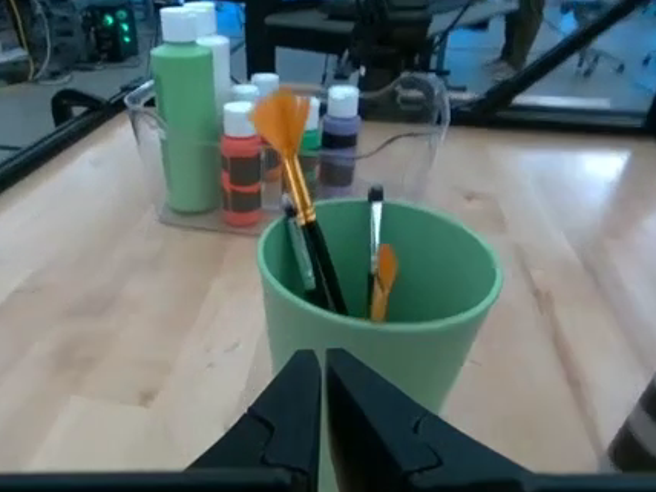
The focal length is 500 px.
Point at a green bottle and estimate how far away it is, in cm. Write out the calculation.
Pixel: (180, 59)
Opposite edges: (157, 112), (215, 107)
Span in pixels = √((215 - 157)² + (112 - 107)²) = 58 px
Physical span ≈ 4.8 cm
Depth = focal length · physical span / span in pixels = 500 · 4.8 / 58 = 41.4 cm
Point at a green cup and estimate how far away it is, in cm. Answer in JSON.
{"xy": [414, 348], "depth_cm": 15.2}
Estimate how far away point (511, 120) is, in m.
0.66
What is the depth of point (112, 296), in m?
0.36
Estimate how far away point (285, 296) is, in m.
0.16
